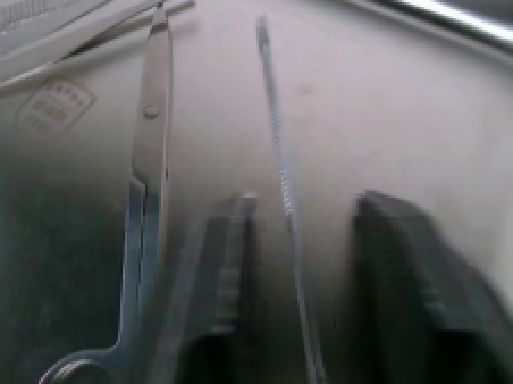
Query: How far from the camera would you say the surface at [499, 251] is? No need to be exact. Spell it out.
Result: ninety-seven millimetres
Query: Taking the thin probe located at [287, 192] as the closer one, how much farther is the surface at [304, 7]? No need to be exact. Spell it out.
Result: thirty-three millimetres
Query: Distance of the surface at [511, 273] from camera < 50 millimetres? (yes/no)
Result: no
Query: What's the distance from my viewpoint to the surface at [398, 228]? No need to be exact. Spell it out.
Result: eighty-three millimetres
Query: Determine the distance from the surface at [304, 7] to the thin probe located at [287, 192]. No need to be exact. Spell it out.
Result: seventy-one millimetres
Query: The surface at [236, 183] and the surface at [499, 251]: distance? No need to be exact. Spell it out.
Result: sixty-five millimetres
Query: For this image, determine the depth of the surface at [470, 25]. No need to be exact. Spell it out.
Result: one hundred twenty-six millimetres
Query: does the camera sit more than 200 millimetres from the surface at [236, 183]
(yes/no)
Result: no
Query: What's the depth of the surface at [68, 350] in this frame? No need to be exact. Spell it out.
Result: ninety-two millimetres
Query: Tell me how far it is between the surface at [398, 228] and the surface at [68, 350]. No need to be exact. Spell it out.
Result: seventy-five millimetres
